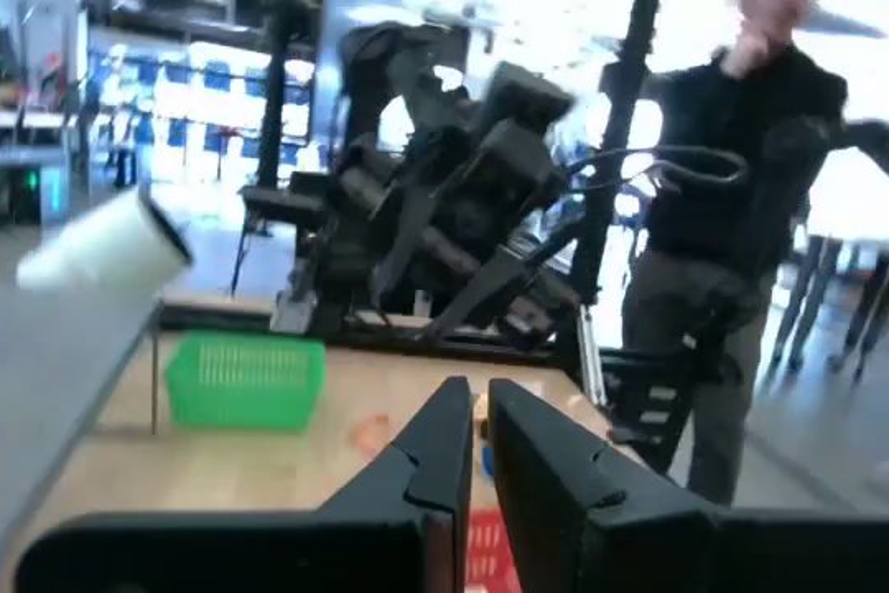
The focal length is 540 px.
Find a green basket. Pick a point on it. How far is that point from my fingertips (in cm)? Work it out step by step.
Where the fingertips would meet: pixel (482, 395), depth ≈ 11.0 cm
Green basket: pixel (257, 396), depth ≈ 51.3 cm
Forward = object depth - fingertip depth = 51.3 - 11.0 = 40.3 cm
Right of the fingertips ≈ -17.9 cm
Down from the fingertips ≈ 7.1 cm
Distance = sqrt(forward^2 + right^2 + down^2) = sqrt(40.3^2 + (-17.9)^2 + 7.1^2) = 44.7 cm
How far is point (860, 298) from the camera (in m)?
3.053
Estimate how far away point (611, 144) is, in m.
0.722
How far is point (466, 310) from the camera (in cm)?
32.0
